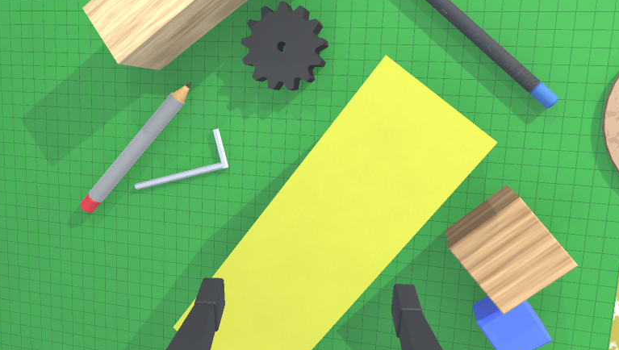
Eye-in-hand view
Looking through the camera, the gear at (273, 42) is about 28.3 centimetres away.
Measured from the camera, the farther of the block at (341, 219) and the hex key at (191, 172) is the hex key.
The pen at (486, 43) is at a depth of 26.2 centimetres.
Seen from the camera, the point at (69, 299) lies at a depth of 35.3 centimetres.
